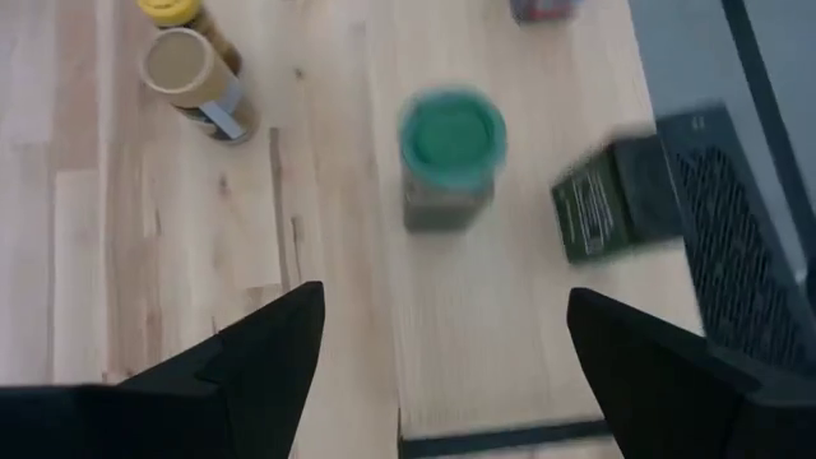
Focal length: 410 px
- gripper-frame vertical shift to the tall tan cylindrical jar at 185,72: Up by 61 mm.
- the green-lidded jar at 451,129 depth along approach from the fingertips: 77 mm.
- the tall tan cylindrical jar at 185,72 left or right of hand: Left.
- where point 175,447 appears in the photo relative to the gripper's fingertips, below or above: Below.
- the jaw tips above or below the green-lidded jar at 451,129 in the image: Below.
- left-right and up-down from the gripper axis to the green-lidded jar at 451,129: Right by 6 mm, up by 36 mm.
